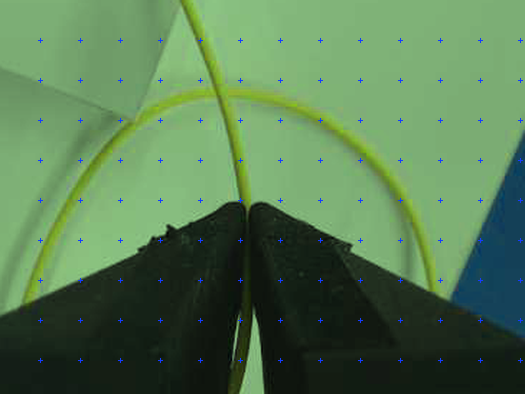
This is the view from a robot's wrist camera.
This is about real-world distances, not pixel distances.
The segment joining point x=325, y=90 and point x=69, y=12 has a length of 6.2 centimetres.
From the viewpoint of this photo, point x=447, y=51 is 21.4 centimetres away.
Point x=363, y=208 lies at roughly 22.0 centimetres from the camera.
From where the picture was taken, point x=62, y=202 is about 20.6 centimetres away.
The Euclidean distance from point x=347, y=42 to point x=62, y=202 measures 7.4 centimetres.
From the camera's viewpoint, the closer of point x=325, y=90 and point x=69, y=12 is point x=69, y=12.
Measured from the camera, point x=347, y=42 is 21.0 centimetres away.
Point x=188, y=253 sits 11.9 centimetres from the camera.
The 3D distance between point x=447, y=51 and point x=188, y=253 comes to 11.6 centimetres.
